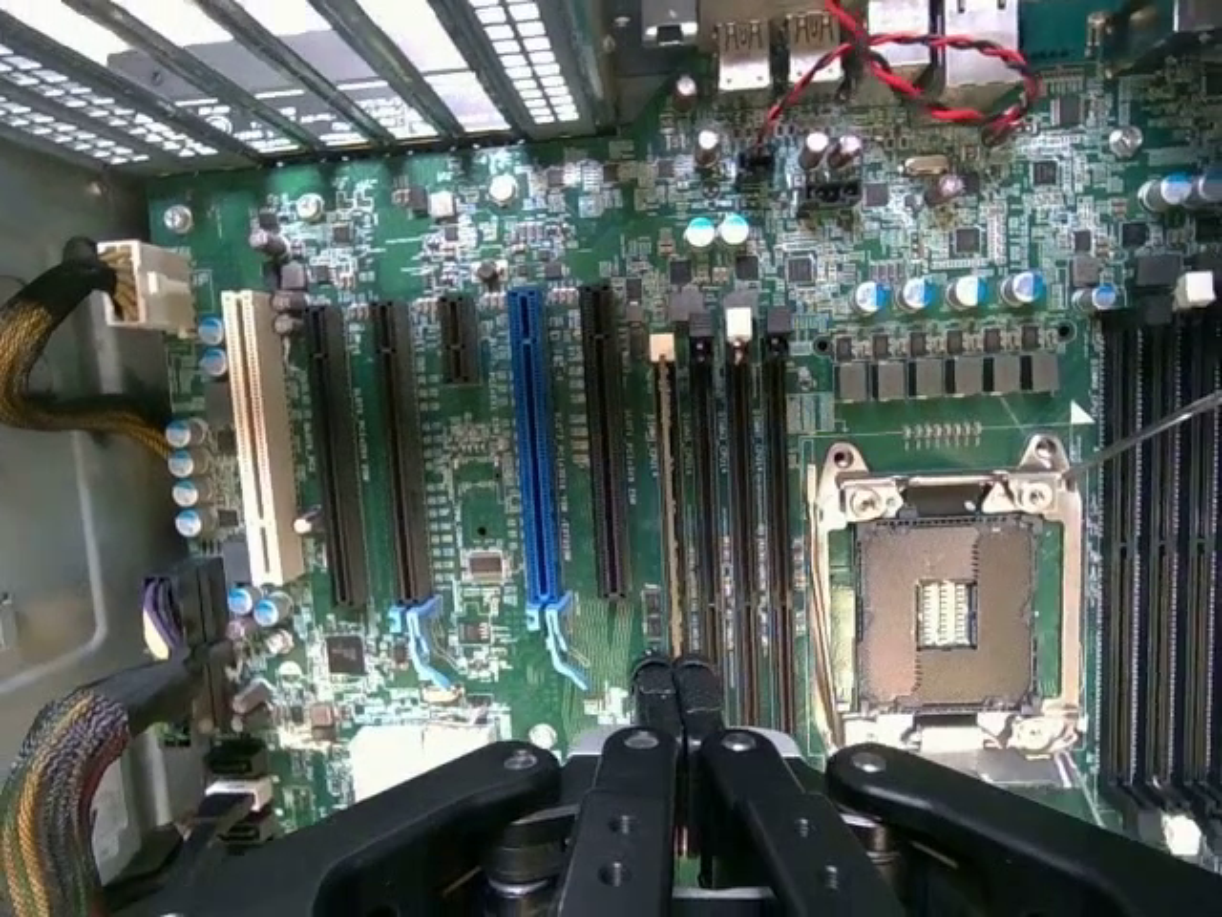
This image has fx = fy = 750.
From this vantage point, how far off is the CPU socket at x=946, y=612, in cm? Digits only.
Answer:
22
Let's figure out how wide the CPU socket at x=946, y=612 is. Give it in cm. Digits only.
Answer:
8
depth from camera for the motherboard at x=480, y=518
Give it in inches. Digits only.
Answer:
9
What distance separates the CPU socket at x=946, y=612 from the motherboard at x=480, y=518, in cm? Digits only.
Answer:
14
